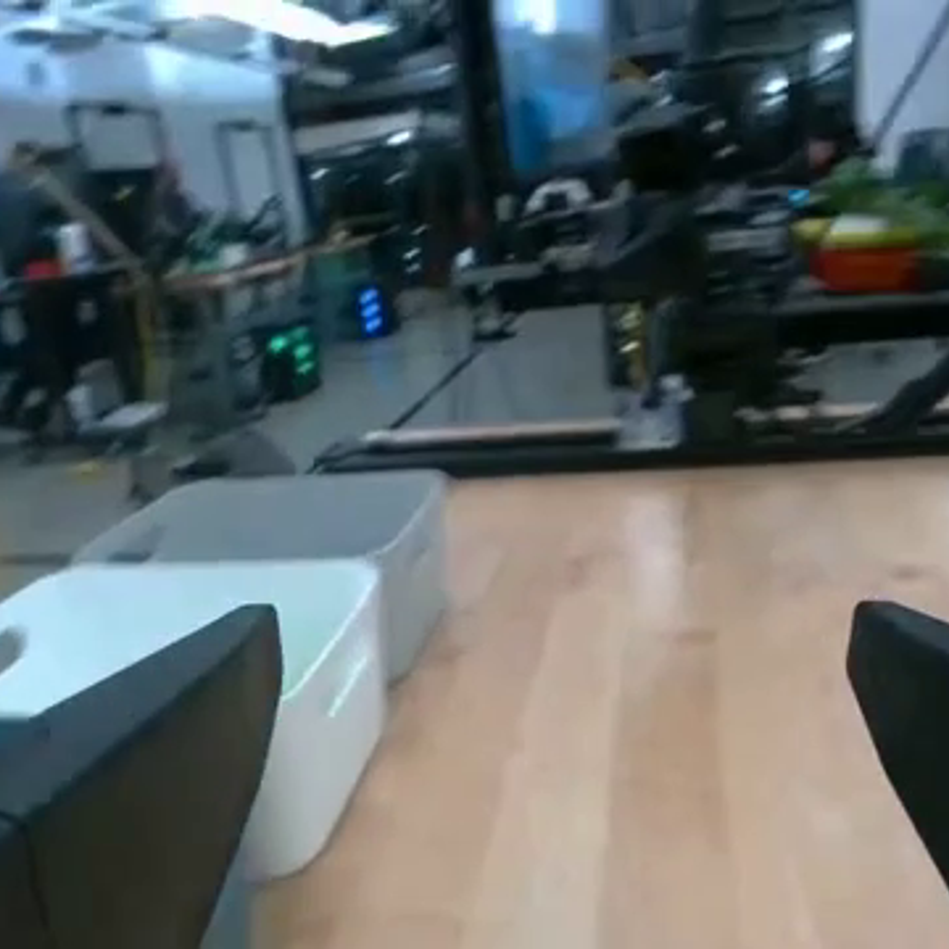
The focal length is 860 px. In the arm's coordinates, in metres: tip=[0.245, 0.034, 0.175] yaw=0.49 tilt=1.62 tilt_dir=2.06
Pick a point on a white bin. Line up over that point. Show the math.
White bin: pixel (93, 618)
Spot straight below the gripper: below the picture
Offset right in the picture ~ -0.237 m
Offset up in the picture ~ 0.314 m
Picture right, in the arm's axes = (cos(yaw), sin(yaw)) = (cos(0.49), sin(0.49)) = (0.882, 0.471)
Picture up, in the arm's axes = (-sin(yaw), cos(yaw)) = (-0.471, 0.882)
Move = offset right * picture right + offset up * picture up = -0.237 * (0.882, 0.471) + 0.314 * (-0.471, 0.882) = (-0.357, 0.165) m
Goal = tip + move = (0.245, 0.034) + (-0.357, 0.165) = (-0.112, 0.199) m
Distance to move = sqrt((-0.357)**2 + 0.165**2) = 0.393 m
Lined up to begin with (within 0.02 m)? 0.393 >= 0.02, so no
